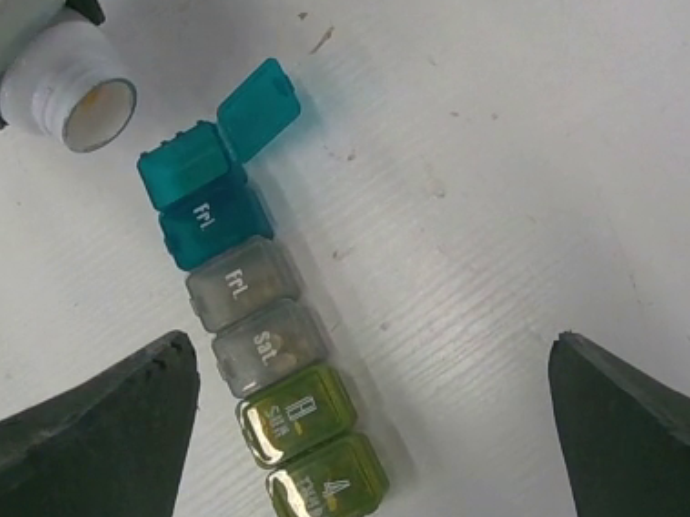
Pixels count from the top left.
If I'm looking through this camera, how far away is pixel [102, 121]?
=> 10.9 inches
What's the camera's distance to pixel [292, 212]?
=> 12.2 inches
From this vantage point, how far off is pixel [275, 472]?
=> 10.5 inches
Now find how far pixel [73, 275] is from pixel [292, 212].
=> 4.3 inches
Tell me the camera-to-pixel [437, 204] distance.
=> 11.6 inches
